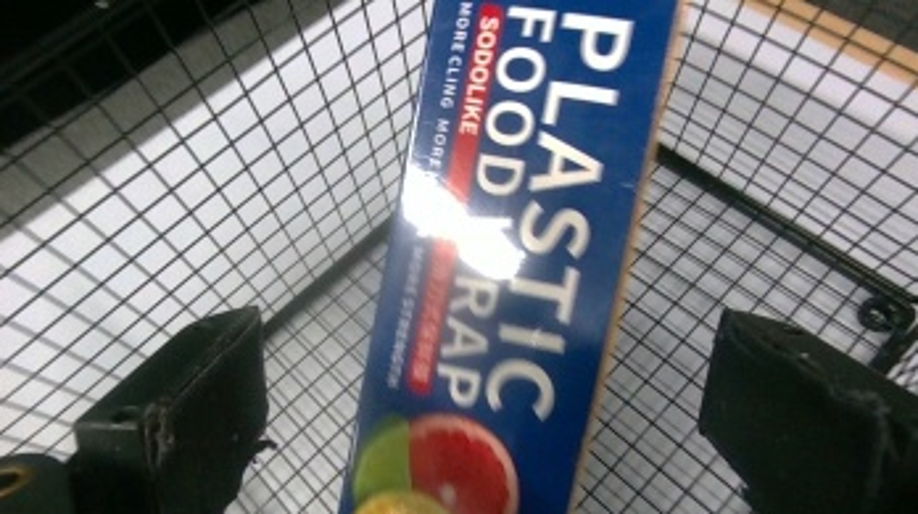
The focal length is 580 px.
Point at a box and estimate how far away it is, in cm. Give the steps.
Location: (502, 304)
Opposite edges: (381, 294), (609, 337)
Size in the image = √((609 − 381)² + (337 − 294)²) = 232 px
True size ≈ 5.0 cm
Depth = focal length × true size ÷ size in the image = 580 × 5.0 ÷ 232 = 12.5 cm
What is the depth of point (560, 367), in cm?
12.0
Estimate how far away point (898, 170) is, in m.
0.265
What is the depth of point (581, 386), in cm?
11.9
